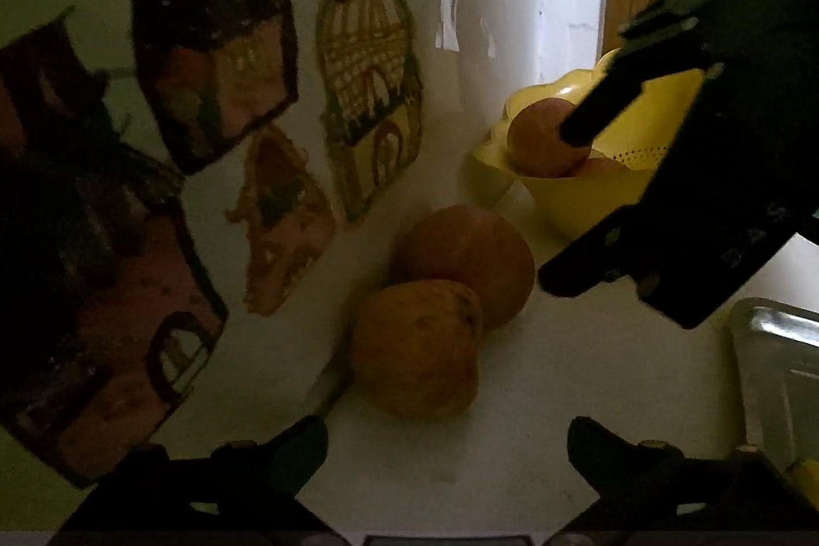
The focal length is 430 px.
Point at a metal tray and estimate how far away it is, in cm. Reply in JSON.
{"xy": [796, 356], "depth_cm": 21.6}
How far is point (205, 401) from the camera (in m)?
0.120
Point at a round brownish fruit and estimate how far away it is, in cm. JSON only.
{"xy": [464, 244], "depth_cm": 20.3}
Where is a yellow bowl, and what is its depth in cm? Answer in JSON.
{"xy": [639, 135], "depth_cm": 33.0}
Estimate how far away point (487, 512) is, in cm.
16.4
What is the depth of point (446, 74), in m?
0.215
